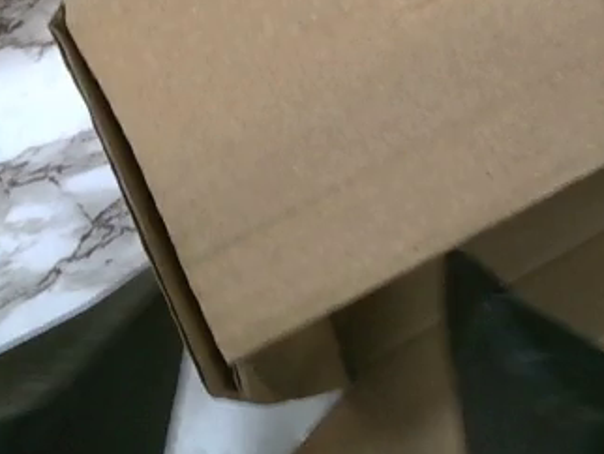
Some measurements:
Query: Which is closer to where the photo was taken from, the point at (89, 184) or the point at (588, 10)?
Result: point at (588, 10)
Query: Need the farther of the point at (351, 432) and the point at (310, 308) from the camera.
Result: point at (351, 432)
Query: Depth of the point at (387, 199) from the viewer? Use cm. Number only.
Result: 9.1
